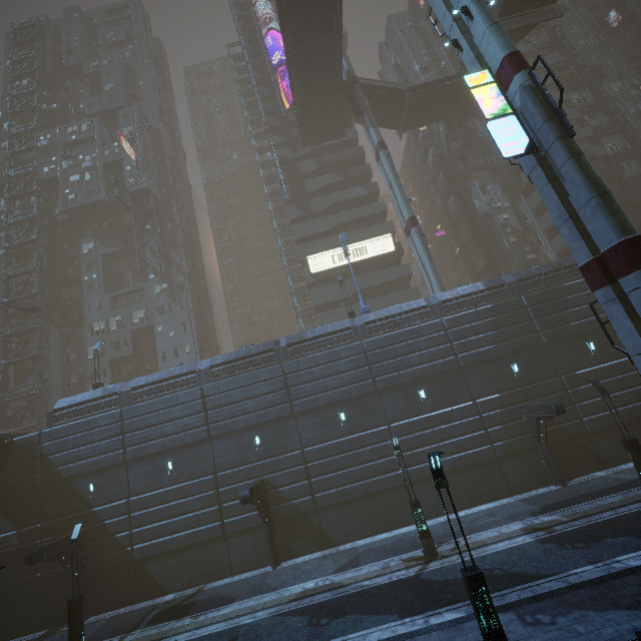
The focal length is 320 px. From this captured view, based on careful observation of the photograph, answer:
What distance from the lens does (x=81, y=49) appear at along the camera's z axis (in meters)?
53.8

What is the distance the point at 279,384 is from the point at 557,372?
749 inches

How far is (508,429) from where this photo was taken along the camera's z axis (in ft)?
68.3

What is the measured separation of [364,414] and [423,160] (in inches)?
1615

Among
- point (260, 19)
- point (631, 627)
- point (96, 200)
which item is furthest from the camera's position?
point (260, 19)

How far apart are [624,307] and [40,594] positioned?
3454 centimetres

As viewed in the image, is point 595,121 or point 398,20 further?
point 398,20

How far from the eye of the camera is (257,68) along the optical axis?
48.2 metres

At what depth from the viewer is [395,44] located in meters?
48.4

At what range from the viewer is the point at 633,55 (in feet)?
153

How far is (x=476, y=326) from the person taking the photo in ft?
75.0

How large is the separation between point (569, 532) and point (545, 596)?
191 inches

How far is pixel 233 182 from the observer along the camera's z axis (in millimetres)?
76312

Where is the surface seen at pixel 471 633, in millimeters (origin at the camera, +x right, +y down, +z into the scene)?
(4707, 9773, 10008)

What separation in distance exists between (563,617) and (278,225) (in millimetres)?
46470

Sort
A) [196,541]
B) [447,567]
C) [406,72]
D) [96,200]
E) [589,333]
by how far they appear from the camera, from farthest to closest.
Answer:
[406,72] > [96,200] > [589,333] > [196,541] > [447,567]

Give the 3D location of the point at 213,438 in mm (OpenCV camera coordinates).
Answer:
(-7379, 8141, 22172)

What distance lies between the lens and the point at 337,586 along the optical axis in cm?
1502

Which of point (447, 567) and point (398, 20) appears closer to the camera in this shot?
point (447, 567)

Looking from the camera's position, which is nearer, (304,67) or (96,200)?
(304,67)

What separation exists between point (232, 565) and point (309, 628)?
9.53 meters

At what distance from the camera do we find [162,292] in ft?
136

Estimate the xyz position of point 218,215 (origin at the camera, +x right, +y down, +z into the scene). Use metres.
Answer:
(-23.59, -24.29, 74.38)
